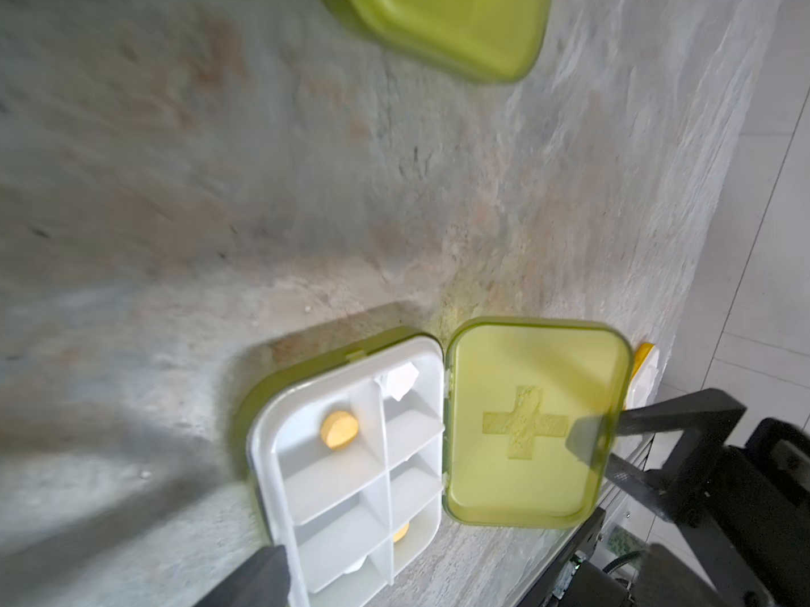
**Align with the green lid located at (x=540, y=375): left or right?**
right

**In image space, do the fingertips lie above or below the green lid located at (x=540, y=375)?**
below

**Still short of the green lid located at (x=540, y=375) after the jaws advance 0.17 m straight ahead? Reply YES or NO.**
NO

